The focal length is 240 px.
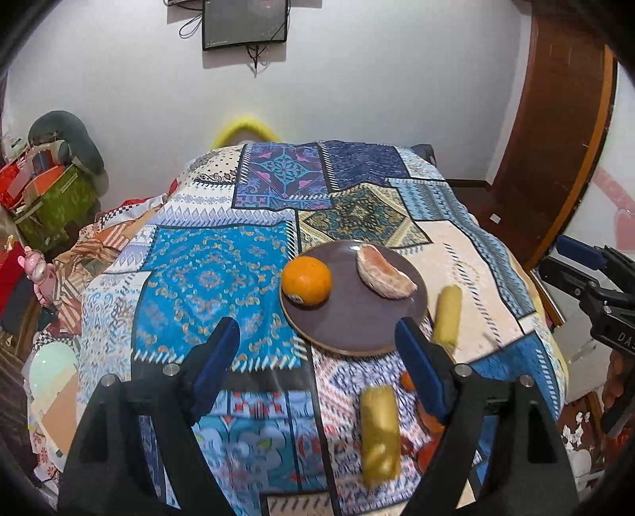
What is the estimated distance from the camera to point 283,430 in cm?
19.5

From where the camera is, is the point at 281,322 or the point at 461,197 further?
the point at 461,197

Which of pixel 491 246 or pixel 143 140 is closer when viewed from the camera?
pixel 491 246

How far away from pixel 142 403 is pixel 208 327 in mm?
234

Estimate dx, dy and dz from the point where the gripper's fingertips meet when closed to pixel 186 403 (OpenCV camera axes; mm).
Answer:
(-42, 13, -71)

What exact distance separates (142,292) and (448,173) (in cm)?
204.6

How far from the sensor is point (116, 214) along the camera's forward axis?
59.4cm

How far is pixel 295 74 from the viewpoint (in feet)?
3.190

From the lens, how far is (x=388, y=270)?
0.319 m

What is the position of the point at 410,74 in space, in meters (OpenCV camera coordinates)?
(0.531, -1.055, 1.054)

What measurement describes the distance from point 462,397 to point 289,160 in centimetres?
57.0

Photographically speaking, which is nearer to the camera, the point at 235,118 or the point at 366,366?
the point at 366,366

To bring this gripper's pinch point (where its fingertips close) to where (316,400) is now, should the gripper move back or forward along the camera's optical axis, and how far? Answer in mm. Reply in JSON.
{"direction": "forward", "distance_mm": 89}

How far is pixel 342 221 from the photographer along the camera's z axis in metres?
0.439

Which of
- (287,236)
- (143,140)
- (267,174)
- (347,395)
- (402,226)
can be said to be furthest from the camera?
(143,140)

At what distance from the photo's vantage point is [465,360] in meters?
0.252

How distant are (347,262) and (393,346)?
0.489 ft

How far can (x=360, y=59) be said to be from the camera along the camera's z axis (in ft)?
3.167

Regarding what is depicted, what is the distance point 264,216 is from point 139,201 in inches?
20.97

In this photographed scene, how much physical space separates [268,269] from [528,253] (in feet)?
6.136

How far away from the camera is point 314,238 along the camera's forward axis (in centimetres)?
41.0

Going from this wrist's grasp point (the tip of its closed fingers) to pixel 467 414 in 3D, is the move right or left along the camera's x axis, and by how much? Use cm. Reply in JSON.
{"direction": "right", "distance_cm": 4.3}

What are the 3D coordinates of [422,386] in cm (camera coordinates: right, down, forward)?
(3.9, 4.9, 7.5)

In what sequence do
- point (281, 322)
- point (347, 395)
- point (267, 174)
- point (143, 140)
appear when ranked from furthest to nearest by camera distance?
point (143, 140) → point (267, 174) → point (281, 322) → point (347, 395)

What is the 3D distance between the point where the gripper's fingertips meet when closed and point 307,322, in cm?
15.2

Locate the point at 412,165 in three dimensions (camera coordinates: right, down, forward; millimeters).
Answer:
(242, -232, 568)

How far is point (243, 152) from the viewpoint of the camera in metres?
0.527
